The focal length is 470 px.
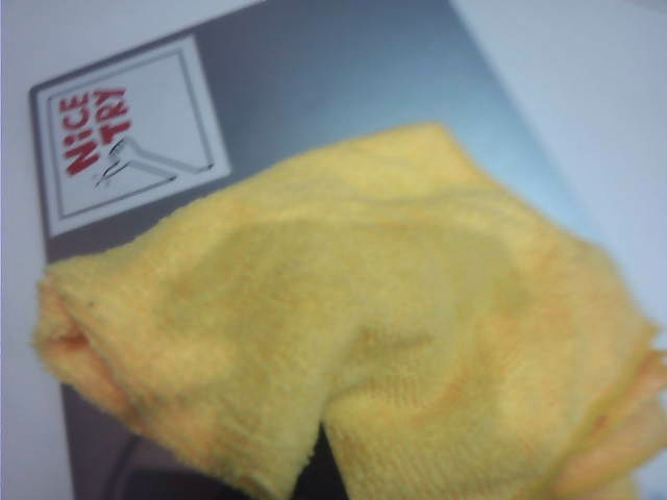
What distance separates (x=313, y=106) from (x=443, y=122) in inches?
2.43

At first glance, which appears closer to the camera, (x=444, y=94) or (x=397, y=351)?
(x=397, y=351)

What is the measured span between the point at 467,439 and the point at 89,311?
0.085 metres

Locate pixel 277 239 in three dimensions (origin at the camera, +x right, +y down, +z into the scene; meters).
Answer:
(-0.015, -0.002, 0.117)

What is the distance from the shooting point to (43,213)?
23.1cm

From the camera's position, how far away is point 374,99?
222mm

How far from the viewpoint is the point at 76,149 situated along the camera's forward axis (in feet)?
0.787

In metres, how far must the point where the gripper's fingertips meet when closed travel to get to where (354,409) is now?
0.015

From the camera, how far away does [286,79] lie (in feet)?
0.768

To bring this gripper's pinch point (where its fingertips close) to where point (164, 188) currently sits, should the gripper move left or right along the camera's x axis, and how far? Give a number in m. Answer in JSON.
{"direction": "left", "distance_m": 0.074}

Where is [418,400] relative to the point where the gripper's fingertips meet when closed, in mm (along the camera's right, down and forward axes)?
(26, -4, 9)

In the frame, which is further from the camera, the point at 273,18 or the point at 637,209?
the point at 273,18

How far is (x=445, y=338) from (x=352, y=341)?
22 mm

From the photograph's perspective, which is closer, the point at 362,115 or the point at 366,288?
the point at 366,288

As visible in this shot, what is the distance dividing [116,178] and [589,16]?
0.254m

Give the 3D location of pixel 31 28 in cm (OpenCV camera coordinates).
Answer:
(-19.8, -14.2, 30.5)

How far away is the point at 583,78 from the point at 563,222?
9.2 centimetres

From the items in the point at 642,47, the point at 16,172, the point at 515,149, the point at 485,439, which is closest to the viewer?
the point at 485,439

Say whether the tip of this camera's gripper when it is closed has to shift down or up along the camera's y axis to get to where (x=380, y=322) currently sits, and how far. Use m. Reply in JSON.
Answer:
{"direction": "up", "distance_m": 0.020}

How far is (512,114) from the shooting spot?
0.209m

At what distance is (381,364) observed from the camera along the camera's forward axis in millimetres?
107

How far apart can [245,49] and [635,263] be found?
20.8cm

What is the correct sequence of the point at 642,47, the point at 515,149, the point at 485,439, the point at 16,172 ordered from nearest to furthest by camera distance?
the point at 485,439
the point at 515,149
the point at 642,47
the point at 16,172

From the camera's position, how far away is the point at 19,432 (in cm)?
21.6

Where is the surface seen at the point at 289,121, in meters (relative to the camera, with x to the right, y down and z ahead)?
(-0.024, -0.060, 0.225)

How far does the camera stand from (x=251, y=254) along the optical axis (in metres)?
0.116

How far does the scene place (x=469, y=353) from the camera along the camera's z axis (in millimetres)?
108
